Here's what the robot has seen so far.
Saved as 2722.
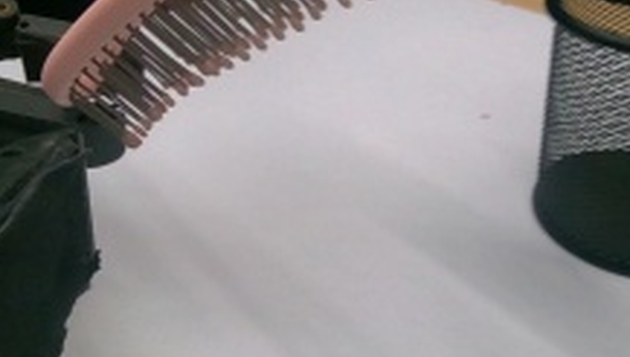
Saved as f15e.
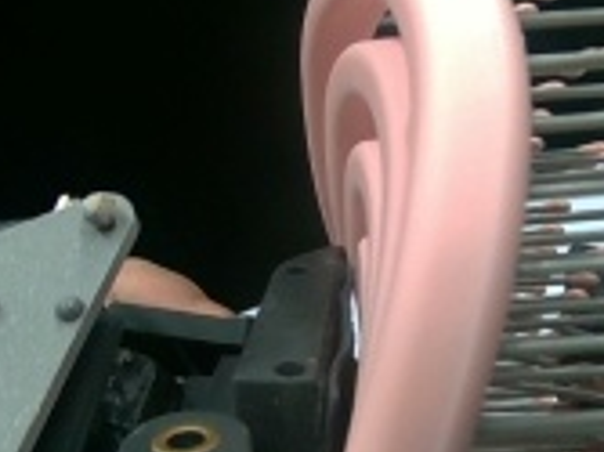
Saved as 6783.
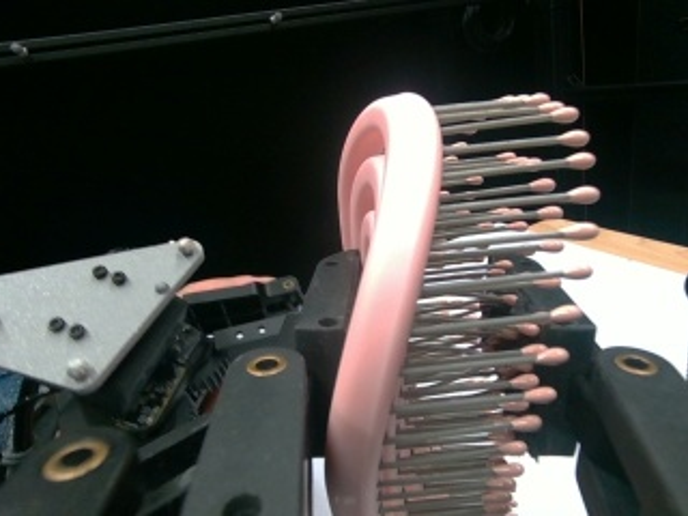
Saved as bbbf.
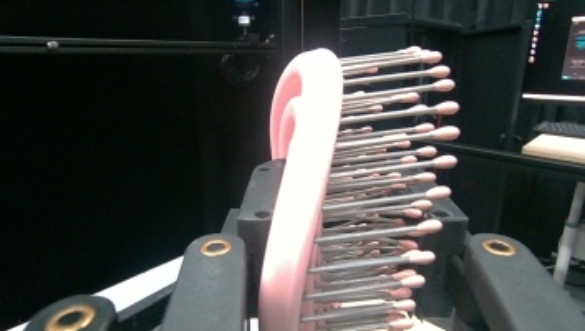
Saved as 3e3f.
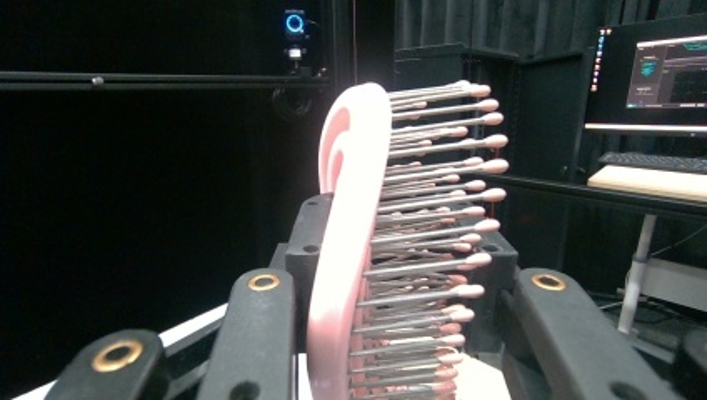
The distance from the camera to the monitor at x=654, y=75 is 116.5 cm.
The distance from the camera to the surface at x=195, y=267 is 122.6 cm.
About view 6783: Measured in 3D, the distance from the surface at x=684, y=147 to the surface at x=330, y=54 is 100.8 cm.
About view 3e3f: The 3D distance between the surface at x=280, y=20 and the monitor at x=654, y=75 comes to 124.1 cm.
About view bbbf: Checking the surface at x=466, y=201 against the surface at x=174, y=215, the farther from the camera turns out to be the surface at x=466, y=201.
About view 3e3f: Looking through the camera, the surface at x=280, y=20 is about 123.1 cm away.
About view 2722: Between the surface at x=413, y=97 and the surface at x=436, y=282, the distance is 15.2 cm.
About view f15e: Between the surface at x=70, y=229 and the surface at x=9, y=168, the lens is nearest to the surface at x=70, y=229.
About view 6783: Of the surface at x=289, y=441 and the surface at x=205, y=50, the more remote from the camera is the surface at x=205, y=50.
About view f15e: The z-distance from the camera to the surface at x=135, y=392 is 17.1 cm.
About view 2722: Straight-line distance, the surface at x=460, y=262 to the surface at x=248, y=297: 8.7 cm.
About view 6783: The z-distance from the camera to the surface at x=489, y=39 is 127.7 cm.
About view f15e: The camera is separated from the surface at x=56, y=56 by 106.2 cm.
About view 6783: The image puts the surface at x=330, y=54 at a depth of 112.8 cm.
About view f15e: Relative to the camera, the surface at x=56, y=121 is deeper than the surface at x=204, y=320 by 90.1 cm.
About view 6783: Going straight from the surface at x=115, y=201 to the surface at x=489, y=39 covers 104.8 cm.
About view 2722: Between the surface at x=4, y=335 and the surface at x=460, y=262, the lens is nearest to the surface at x=4, y=335.
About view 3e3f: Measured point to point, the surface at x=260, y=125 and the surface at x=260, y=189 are 23.0 cm apart.
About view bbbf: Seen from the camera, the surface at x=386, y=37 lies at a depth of 138.1 cm.
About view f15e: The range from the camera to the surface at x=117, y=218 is 13.1 cm.
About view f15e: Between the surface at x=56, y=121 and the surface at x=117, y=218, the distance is 100.4 cm.
